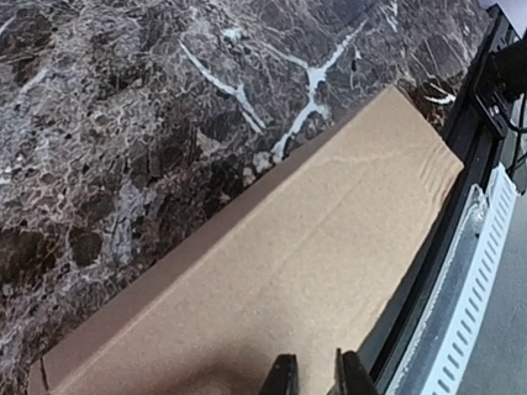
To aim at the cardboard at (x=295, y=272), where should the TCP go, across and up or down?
0.6 centimeters left; 0.5 centimeters up
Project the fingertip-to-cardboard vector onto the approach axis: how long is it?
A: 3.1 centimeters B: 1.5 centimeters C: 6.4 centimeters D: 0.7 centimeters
A
